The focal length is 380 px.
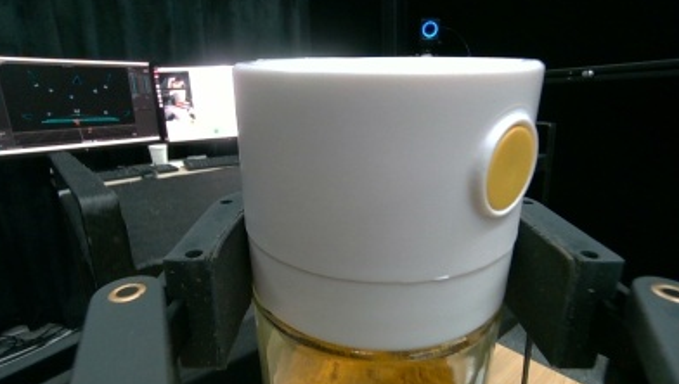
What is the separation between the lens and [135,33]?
1566 mm

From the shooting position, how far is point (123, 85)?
1.42m

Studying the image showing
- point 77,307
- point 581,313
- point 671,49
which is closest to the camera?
point 581,313

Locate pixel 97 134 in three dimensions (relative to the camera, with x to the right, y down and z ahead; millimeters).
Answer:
(-905, -217, 1390)

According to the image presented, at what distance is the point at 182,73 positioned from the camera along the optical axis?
1.53m

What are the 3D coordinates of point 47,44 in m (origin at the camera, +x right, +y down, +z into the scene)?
(-1.127, -0.572, 1.432)

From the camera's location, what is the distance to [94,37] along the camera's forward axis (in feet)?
4.93

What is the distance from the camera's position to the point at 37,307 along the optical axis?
1491 mm

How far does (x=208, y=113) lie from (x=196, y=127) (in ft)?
0.26

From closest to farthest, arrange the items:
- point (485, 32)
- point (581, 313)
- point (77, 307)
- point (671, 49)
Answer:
point (581, 313) < point (671, 49) < point (485, 32) < point (77, 307)

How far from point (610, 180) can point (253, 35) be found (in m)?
1.60

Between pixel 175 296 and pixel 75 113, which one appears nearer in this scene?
pixel 175 296

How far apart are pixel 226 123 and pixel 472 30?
105.6cm

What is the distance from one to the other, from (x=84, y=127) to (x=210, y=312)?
1.60m

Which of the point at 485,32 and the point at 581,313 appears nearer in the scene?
the point at 581,313

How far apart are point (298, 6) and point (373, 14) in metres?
0.52

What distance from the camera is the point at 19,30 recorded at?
4.539 ft

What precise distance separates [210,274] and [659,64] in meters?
1.05

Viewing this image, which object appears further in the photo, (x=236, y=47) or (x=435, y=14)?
(x=236, y=47)

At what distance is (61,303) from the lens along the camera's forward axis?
1.54 m

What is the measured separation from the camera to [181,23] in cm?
163.9

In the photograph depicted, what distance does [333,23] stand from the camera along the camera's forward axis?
1848mm

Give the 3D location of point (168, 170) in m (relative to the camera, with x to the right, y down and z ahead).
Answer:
(-0.642, -0.081, 1.404)
